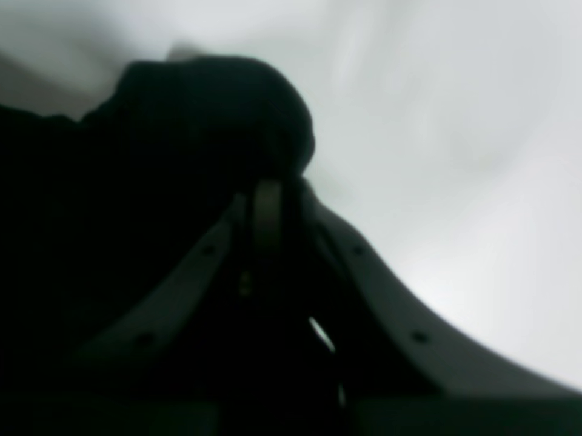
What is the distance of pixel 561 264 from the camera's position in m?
0.23

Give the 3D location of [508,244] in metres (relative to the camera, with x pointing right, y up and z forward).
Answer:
(0.148, -0.018, 0.227)

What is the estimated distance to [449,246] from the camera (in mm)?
225

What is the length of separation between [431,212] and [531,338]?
4.41 inches

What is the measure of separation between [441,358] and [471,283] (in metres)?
0.20

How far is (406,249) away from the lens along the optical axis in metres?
0.22

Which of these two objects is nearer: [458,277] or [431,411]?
[431,411]

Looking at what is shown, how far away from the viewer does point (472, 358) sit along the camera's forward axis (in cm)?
5.2

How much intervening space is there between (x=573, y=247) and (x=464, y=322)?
0.09m

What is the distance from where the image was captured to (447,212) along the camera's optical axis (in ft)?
0.73

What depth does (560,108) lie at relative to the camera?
221mm

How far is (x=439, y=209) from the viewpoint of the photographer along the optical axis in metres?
0.22

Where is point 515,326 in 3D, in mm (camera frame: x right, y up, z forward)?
(154, -74, 228)

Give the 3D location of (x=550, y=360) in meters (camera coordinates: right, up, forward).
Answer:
(0.178, -0.098, 0.229)

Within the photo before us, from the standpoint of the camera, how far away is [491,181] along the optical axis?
0.738 ft

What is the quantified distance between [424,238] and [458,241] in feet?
0.08

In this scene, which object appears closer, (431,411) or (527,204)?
(431,411)

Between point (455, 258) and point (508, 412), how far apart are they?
0.21m

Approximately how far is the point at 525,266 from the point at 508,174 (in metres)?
0.06

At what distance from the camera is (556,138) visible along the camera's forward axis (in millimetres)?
224
